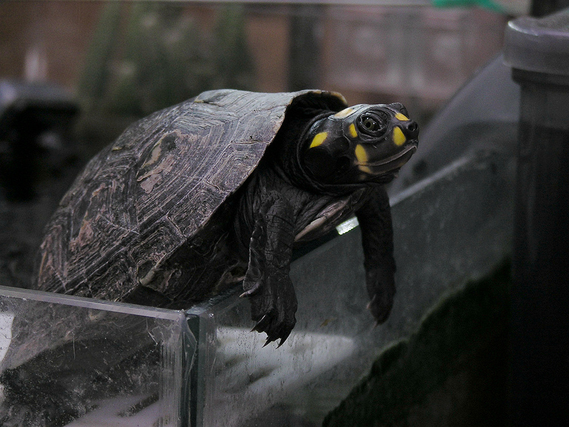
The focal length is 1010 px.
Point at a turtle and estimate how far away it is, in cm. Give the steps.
Position in the image: (230, 203)
Edge pixels: (40, 249), (415, 149)
Size in the image = √((415 − 40)² + (249 − 149)²) = 388 px
Physical size ≈ 22.5 cm
Depth = focal length × physical size / size in the image = 1010 × 22.5 / 388 = 58.6 cm
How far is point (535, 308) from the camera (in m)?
0.713
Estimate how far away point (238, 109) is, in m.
0.595
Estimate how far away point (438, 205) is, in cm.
72.8
